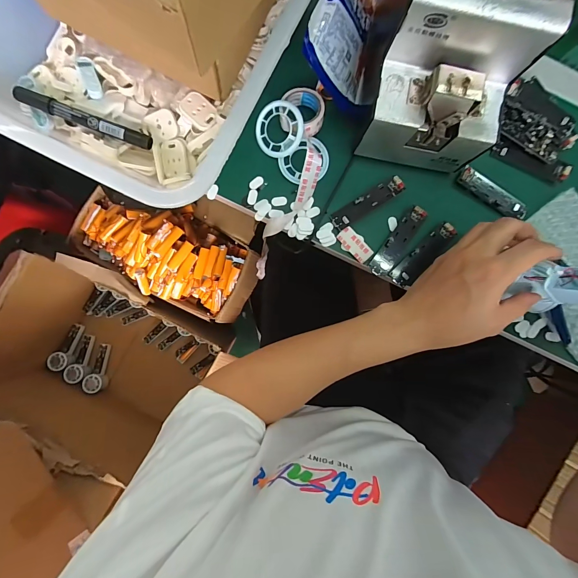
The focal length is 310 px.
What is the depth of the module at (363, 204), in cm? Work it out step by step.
Endpoints: (332, 225), (402, 180)
True size ≈ 9.6 cm
Size in the image = √((402 − 332)² + (225 − 180)²) = 83 px
Distance from the camera = focal length × true size / size in the image = 310 × 9.6 / 83 = 35.9 cm
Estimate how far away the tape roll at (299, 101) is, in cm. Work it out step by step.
Endpoints: (305, 87), (305, 137)
True size ≈ 5.8 cm
Size in the image = 137 − 87 = 50 px
Distance from the camera = focal length × true size / size in the image = 310 × 5.8 / 50 = 36.0 cm
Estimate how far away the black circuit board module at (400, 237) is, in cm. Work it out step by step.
Endpoints: (422, 208), (375, 274)
True size ≈ 9.5 cm
Size in the image = √((422 − 375)² + (274 − 208)²) = 81 px
Distance from the camera = focal length × true size / size in the image = 310 × 9.5 / 81 = 36.4 cm
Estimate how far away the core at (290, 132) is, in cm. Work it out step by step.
Endpoints: (279, 99), (279, 159)
True size ≈ 6.7 cm
Size in the image = 159 − 99 = 60 px
Distance from the camera = focal length × true size / size in the image = 310 × 6.7 / 60 = 34.6 cm
